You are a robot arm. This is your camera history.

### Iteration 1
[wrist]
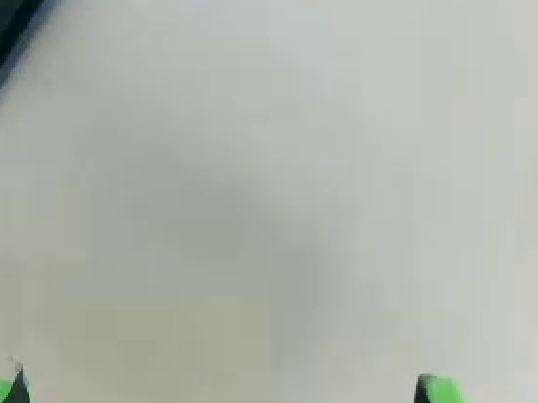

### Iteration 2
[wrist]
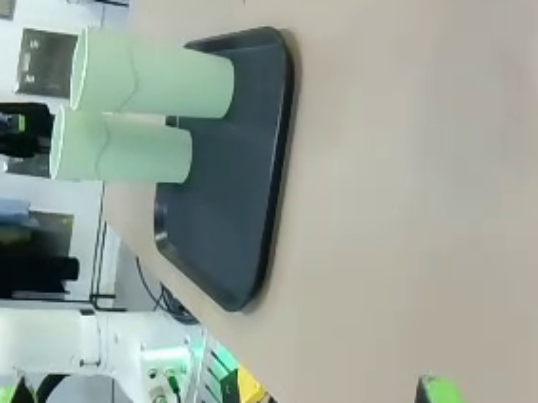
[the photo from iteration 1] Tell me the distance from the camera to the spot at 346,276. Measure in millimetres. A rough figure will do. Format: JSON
{"result_mm": 340}

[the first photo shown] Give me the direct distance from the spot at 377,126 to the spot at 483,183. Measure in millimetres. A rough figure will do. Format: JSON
{"result_mm": 66}

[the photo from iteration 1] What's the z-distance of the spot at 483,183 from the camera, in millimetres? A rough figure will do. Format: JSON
{"result_mm": 342}

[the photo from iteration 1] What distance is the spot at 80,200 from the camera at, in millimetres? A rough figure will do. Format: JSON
{"result_mm": 311}

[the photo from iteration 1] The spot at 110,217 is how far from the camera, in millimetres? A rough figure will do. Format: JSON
{"result_mm": 315}

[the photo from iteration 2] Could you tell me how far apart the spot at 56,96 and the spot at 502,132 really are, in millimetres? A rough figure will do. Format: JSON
{"result_mm": 4111}

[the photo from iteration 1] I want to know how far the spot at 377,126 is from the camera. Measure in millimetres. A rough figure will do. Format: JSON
{"result_mm": 327}

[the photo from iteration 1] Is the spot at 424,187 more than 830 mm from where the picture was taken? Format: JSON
{"result": false}

